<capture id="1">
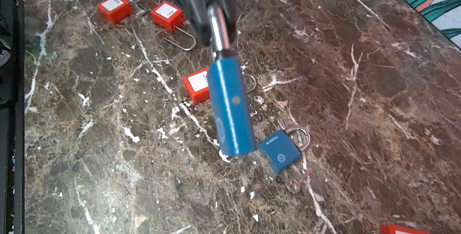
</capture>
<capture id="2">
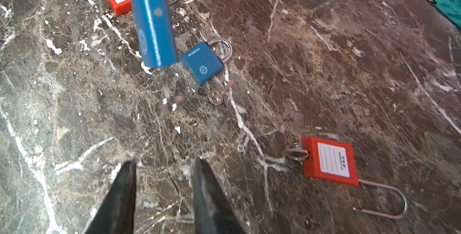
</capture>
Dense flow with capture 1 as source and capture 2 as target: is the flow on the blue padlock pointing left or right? left
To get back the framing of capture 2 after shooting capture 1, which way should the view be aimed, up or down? down
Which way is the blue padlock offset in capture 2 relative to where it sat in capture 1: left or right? left
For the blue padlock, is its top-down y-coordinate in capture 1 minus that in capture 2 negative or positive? positive
